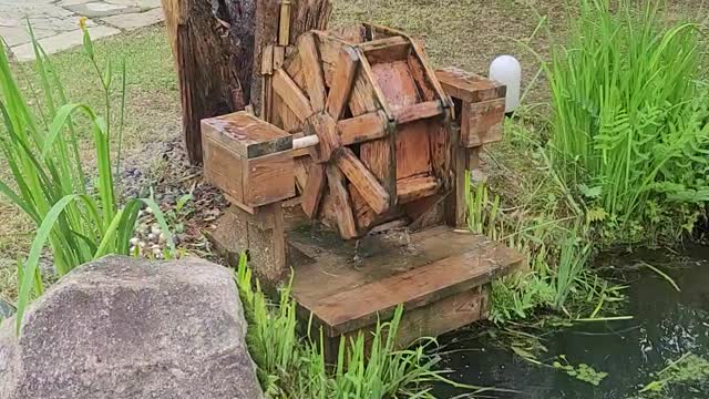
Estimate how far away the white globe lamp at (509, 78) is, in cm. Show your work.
Endpoints: (505, 54), (505, 113)
Actual size ~ 26.5 cm
Size in pixels = 113 - 54 = 59 px
Focal length ~ 890 px
Distance = focal length * actual size / size in pixels = 890 * 26.5 / 59 = 399.7 cm
